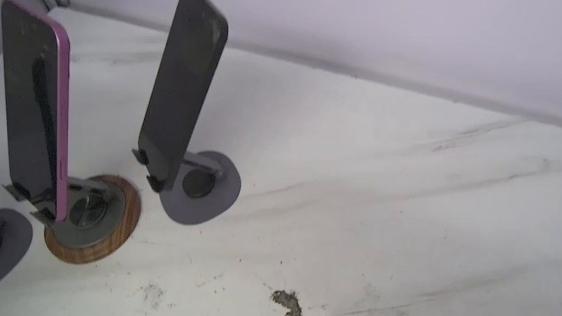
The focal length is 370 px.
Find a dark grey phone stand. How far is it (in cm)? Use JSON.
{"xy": [202, 191], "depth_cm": 37.9}
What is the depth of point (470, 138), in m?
0.395
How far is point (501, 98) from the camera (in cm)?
43.2
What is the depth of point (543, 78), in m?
0.398
